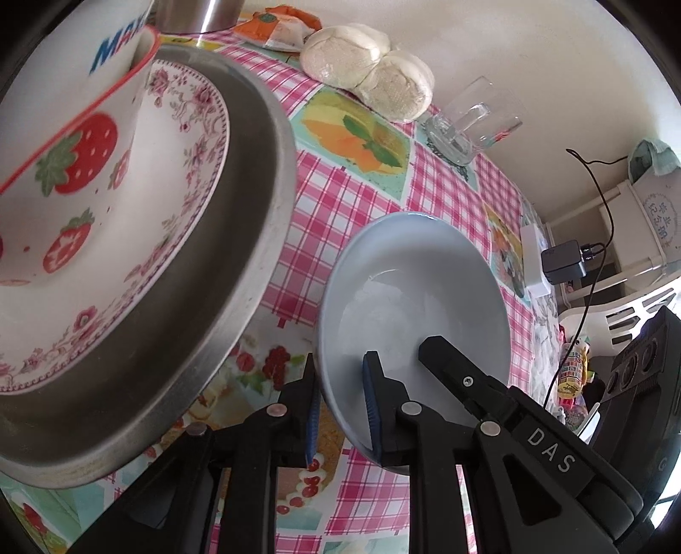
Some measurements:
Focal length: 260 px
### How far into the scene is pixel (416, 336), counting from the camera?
Approximately 14.2 cm.

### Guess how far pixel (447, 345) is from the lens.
Approximately 13.1 cm.

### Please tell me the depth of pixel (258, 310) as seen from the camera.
Approximately 13.3 cm.

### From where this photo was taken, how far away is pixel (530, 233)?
Approximately 33.0 cm.

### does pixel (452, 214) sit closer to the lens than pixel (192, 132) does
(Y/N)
N.

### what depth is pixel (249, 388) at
Approximately 12.1 cm.

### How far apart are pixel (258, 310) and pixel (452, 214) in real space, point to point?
Approximately 21.2 cm.

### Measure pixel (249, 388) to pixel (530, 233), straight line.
Approximately 43.5 cm.

